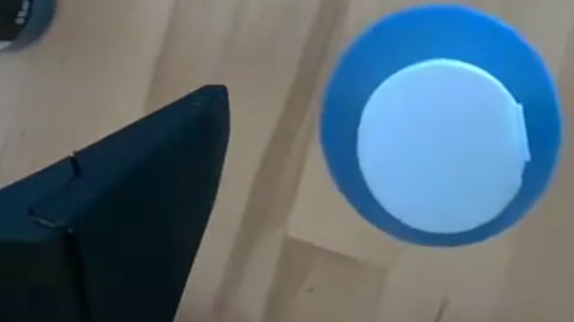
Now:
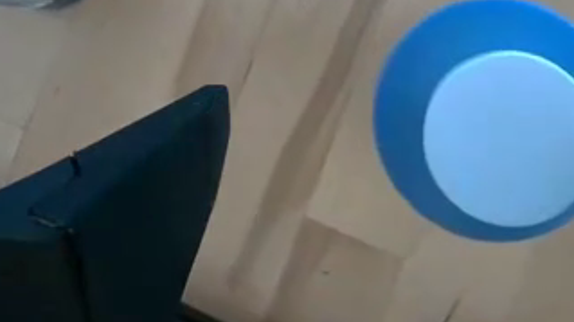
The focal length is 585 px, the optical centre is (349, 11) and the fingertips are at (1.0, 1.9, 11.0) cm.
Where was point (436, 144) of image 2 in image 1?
[373, 155]
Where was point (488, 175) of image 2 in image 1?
[424, 185]
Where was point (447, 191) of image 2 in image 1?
[385, 204]
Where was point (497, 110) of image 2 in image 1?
[427, 120]
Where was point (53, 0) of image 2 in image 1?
[10, 43]
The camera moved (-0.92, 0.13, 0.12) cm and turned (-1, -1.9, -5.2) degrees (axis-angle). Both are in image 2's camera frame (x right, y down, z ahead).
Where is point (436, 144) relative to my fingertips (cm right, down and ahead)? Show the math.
In image 1: (373, 155)
Lens distortion: small
Without the rotation = (373, 155) rotated by (1, 1.9, 5.2) degrees = (380, 147)
Parallax in x = 380 - 436 = -56 px
Pixels from centre = 380 - 349 = 31 px
Depth = (focal length × move right - pixels from centre × move ahead) / parallax = (585 × (-0.92) - 31 × 0.12) / (-56) = (-538.2 - 3.72) / (-56) = -541.92 / (-56) = 9.7 cm
Right of the camera = (x - centre x) × depth / focal length = (436 - 349) × 9.7 / 585 = 1.4 cm
Down from the camera = (y - centre y) × depth / focal length = (144 - 11) × 9.7 / 585 = 2.2 cm
From the fingertips = (right, down, depth) - fingertips = (1.4, 2.2, 9.7) - (1.0, 1.9, 11.0) = (0.4, 0.3, -1.3) cm
Is that point where the fingertips would close? yes
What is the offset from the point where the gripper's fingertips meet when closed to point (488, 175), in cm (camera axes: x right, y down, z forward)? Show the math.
In image 1: (424, 185)
Lens distortion: small
Without the rotation = (424, 185) rotated by (1, 1.9, 5.2) degrees = (428, 182)
Parallax in x = 428 - 488 = -60 px
Pixels from centre = 428 - 349 = 79 px
Depth = (focal length × move right - pixels from centre × move ahead) / parallax = (585 × (-0.92) - 79 × 0.12) / (-60) = (-538.2 - 9.48) / (-60) = -547.68 / (-60) = 9.1 cm
Right of the camera = (x - centre x) × depth / focal length = (488 - 349) × 9.1 / 585 = 2.2 cm
Down from the camera = (y - centre y) × depth / focal length = (175 - 11) × 9.1 / 585 = 2.6 cm
From the fingertips = (right, down, depth) - fingertips = (2.2, 2.6, 9.1) - (1.0, 1.9, 11.0) = (1.2, 0.7, -1.9) cm
Is that point where the fingertips would close? yes
